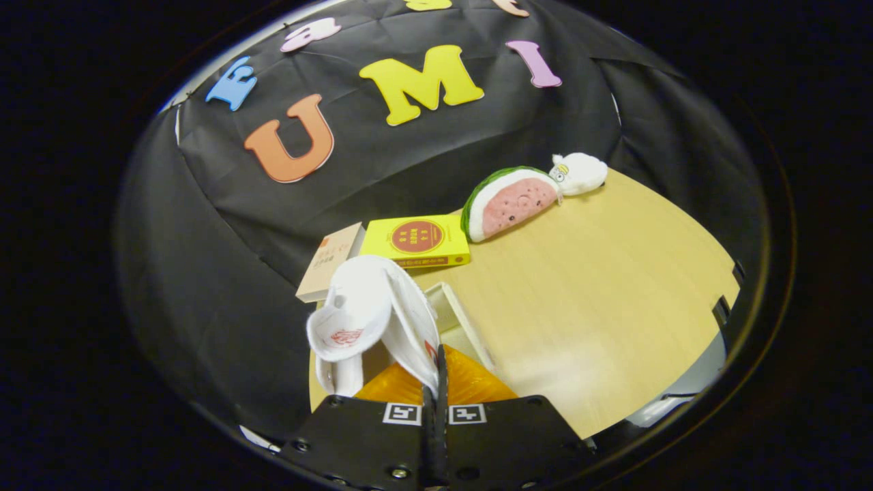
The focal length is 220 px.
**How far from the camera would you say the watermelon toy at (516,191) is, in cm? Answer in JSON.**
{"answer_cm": 50.8}

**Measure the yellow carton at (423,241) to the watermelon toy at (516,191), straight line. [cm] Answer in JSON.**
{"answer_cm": 27.2}

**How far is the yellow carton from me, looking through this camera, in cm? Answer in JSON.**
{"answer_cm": 53.9}

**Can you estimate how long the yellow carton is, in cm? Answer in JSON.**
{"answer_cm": 26.1}

